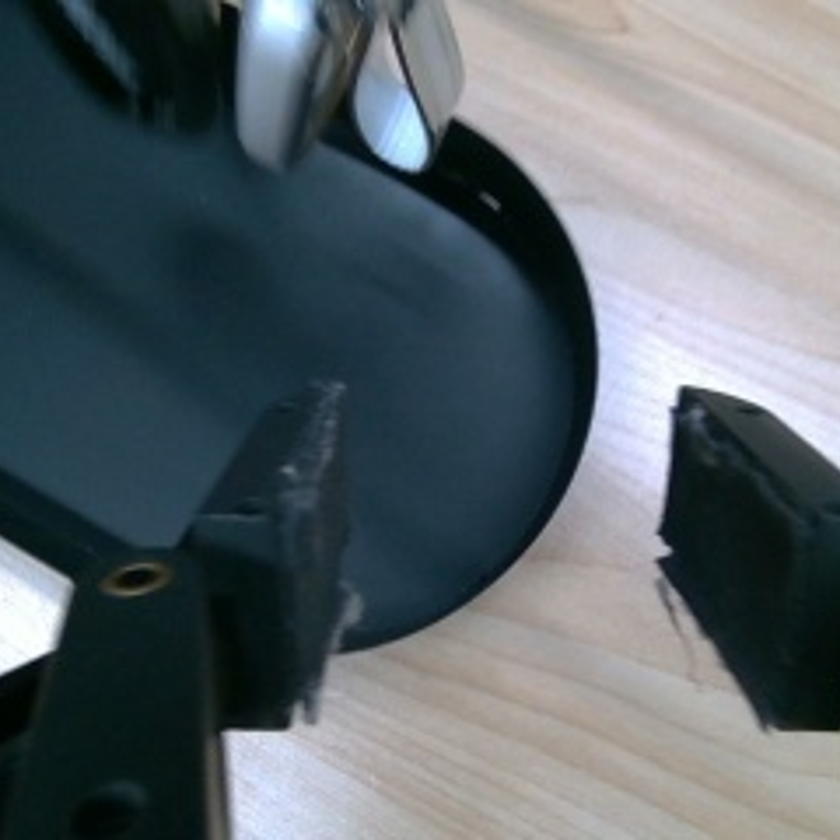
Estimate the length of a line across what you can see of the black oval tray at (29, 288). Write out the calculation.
Actual size ≈ 13.1 cm
Opposite edges: (51, 560), (170, 139)
Size in pixels = √((170 - 51)² + (560 - 139)²) = 437 px
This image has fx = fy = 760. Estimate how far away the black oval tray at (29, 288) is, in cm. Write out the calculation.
Depth = focal length × actual size / size in pixels = 760 × 13.1 / 437 = 22.8 cm
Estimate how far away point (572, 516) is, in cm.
21.7
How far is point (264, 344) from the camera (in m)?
0.224
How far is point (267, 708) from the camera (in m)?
0.076
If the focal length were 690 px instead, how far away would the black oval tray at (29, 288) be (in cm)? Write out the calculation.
Depth = focal length × actual size / size in pixels = 690 × 13.1 / 437 = 20.7 cm
